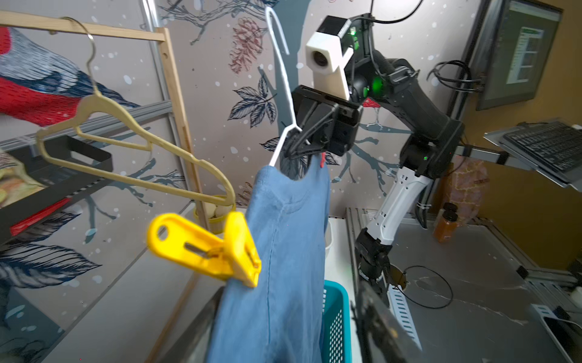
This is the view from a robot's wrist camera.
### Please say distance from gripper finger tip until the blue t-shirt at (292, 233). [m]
It's 0.046 m.

